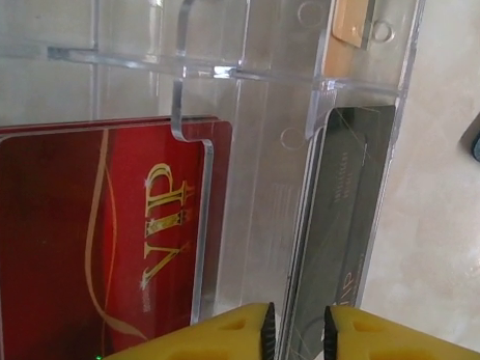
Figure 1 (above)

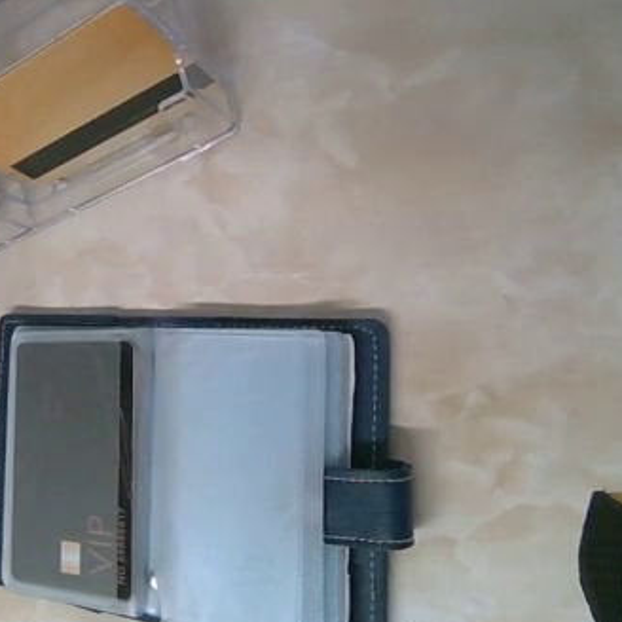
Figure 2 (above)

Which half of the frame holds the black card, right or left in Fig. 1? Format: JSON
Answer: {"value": "right"}
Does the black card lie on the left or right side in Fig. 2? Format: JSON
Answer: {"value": "left"}
